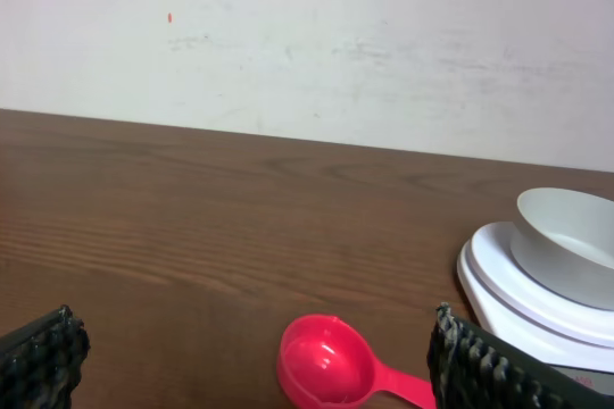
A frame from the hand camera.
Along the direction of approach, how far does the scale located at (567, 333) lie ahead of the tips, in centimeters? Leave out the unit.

12.8

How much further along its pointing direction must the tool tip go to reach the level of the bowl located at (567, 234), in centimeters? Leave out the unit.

21.0

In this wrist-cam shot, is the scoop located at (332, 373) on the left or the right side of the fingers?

right

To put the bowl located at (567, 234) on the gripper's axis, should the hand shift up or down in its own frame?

down

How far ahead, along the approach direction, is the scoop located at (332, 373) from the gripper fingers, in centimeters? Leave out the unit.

10.4

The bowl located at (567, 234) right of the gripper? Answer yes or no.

yes

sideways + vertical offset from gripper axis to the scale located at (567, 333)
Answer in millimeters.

right: 224 / down: 129

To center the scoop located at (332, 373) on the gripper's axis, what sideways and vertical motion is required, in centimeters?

right: 5.0 / down: 14.1

